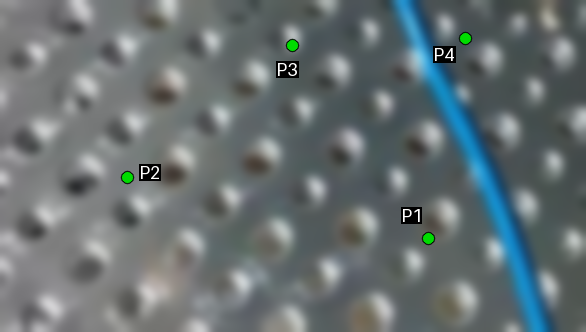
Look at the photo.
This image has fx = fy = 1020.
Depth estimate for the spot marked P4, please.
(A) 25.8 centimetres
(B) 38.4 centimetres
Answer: (A)
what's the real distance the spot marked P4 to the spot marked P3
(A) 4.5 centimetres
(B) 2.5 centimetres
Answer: (A)
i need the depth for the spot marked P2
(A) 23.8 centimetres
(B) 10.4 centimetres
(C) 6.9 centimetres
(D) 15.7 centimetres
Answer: (A)
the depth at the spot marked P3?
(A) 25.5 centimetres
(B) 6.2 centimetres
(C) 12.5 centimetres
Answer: (A)
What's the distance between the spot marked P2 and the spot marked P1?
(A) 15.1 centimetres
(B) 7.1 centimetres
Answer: (B)
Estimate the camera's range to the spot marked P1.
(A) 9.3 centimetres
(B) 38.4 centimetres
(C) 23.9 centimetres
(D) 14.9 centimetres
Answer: (C)
